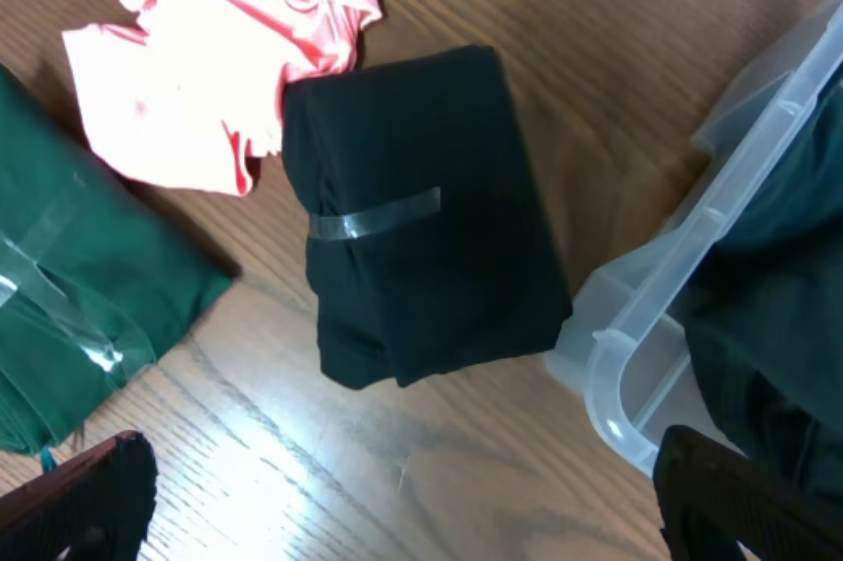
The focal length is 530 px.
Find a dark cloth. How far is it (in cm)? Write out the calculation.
Location: (442, 288)
Edges: (390, 64), (453, 368)
Size in the image = sqrt((453 - 390)**2 + (368 - 64)**2) = 310 px
True size ~ 16.4 cm
Distance = focal length * true size / size in the image = 530 * 16.4 / 310 = 28.0 cm
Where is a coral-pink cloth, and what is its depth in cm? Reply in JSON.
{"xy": [180, 81], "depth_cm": 29.4}
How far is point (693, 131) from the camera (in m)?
0.328
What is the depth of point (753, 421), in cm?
27.6
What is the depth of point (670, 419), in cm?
31.3
